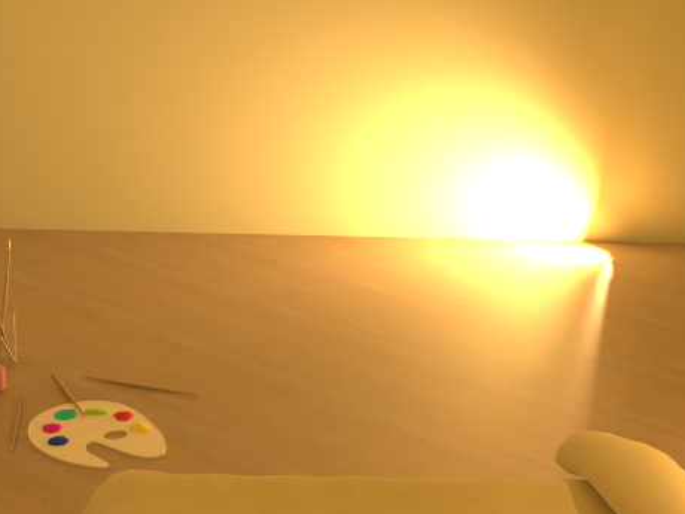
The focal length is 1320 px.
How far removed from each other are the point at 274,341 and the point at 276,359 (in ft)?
0.45

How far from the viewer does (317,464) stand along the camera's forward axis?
117 inches

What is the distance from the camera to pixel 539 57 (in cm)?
464

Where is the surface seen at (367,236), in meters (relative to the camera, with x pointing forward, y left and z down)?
(4.79, -0.09, -0.07)

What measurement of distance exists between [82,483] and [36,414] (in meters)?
0.39

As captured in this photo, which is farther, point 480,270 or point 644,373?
point 480,270

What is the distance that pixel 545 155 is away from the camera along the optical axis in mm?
4748

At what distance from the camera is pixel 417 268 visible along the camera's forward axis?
443cm

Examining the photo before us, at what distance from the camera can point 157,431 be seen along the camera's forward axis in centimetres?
308

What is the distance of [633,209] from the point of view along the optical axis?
4.83 m

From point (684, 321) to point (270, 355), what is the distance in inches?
51.6

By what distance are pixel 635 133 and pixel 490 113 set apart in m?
0.53

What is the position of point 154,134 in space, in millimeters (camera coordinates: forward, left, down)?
(4632, 663, -429)

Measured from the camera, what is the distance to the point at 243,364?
3529 mm

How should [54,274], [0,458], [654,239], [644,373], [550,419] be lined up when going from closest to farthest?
1. [0,458]
2. [550,419]
3. [644,373]
4. [54,274]
5. [654,239]

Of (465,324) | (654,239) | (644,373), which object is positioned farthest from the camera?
(654,239)

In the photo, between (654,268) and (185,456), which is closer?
(185,456)

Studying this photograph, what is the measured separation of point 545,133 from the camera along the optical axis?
4.73 meters

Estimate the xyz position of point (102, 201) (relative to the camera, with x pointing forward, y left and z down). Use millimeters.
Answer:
(4688, 858, -196)

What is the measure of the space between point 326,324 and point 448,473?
1001mm

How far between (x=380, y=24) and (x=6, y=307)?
1769 mm

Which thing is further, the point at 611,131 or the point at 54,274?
the point at 611,131

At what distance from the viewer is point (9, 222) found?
15.4ft
